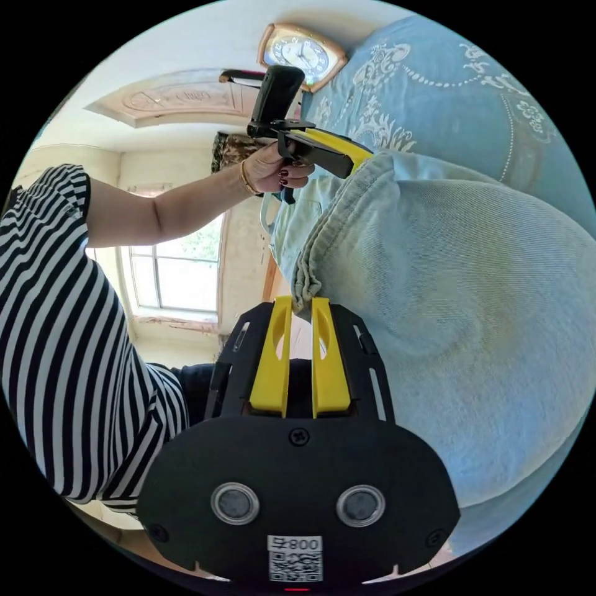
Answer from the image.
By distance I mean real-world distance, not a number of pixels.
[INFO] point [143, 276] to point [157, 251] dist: 0.84 metres
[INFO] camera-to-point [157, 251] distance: 3.18 metres
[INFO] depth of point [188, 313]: 4.22 metres
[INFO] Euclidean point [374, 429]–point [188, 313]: 5.13 metres
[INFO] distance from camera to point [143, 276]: 3.36 metres
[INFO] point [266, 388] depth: 0.07 metres
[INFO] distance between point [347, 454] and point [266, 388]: 0.04 metres
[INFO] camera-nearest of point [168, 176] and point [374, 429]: point [374, 429]
